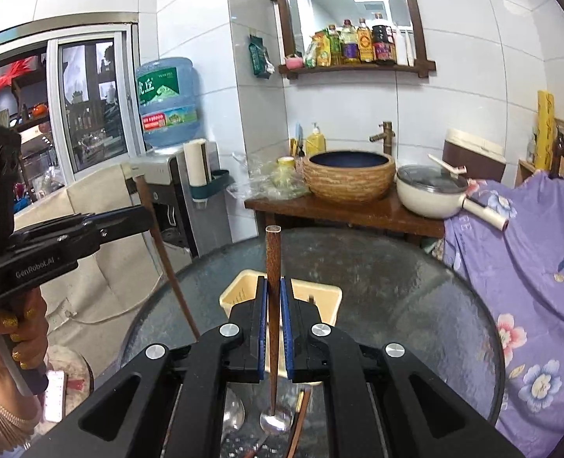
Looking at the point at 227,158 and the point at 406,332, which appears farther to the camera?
the point at 227,158

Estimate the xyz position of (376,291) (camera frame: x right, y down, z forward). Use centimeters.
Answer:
(20.8, 13.7, 49.0)

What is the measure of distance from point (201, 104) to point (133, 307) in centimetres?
110.1

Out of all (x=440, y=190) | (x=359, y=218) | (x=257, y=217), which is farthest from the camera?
(x=257, y=217)

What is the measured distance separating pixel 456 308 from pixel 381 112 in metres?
0.950

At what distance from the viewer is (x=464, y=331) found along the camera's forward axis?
34.2cm

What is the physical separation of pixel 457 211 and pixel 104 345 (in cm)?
168.3

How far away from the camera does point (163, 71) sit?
709 millimetres

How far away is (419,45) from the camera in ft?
2.325

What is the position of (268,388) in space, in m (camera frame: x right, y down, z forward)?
(-0.018, 0.253, 0.319)

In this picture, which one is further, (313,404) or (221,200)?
(221,200)

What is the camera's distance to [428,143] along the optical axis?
3.114 feet

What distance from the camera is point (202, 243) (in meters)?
1.070

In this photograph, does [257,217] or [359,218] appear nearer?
[359,218]

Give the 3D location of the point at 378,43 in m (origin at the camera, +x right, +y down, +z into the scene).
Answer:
(0.424, -0.780, 0.734)

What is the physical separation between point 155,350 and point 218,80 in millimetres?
1065

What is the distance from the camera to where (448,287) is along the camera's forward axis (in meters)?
0.453

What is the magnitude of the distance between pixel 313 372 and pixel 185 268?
62.2cm

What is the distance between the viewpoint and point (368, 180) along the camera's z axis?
0.797m

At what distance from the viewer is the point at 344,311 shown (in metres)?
0.454

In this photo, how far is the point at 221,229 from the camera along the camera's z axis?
3.887 ft

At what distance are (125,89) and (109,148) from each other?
306 mm

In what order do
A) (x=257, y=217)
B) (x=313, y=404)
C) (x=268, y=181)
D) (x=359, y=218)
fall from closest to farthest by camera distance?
1. (x=313, y=404)
2. (x=359, y=218)
3. (x=268, y=181)
4. (x=257, y=217)
